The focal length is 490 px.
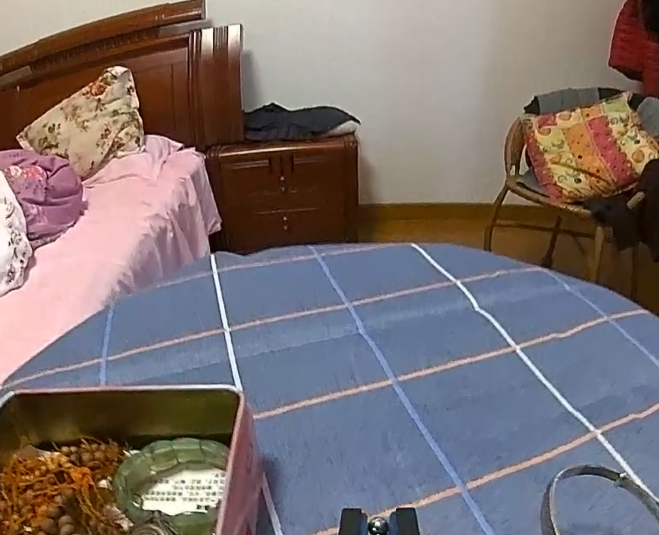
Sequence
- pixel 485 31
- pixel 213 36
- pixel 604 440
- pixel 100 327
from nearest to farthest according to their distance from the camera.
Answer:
pixel 604 440, pixel 100 327, pixel 213 36, pixel 485 31

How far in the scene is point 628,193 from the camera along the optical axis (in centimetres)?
121.5

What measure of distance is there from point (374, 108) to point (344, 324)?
1.878 m

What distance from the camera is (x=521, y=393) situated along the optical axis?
275mm

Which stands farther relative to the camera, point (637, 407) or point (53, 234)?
point (53, 234)

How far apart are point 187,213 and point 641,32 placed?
71.03 inches

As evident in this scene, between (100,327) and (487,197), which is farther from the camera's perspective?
(487,197)

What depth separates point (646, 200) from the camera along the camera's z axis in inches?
43.85

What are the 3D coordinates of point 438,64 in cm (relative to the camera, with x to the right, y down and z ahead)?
(44.2, -91.5, 199.5)

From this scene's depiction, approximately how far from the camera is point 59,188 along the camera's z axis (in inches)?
44.41

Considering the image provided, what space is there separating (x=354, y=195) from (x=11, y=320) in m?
1.281

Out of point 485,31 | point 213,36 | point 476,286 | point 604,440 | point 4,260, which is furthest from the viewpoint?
point 485,31

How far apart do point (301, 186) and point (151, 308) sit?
1.422m

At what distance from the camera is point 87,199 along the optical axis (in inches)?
53.76

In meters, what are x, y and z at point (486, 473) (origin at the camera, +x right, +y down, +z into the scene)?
(0.079, 0.102, 0.222)

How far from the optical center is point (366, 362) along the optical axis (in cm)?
30.7

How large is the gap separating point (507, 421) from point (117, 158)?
1602mm

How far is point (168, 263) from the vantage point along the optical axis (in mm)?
1147

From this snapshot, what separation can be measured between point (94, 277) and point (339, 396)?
2.387 ft

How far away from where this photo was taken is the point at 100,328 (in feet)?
1.163

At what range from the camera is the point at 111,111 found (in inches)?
62.24

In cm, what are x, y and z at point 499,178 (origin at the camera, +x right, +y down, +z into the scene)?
(79.2, -45.7, 223.7)

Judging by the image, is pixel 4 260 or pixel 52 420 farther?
pixel 4 260
